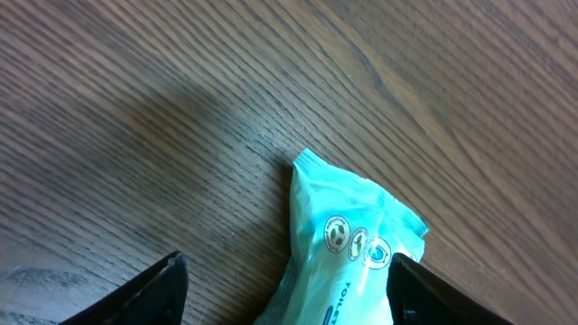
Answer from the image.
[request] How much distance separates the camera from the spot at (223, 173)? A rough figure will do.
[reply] 13 cm
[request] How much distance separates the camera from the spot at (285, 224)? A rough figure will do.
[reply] 14 cm
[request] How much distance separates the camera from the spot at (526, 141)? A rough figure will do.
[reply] 19 cm
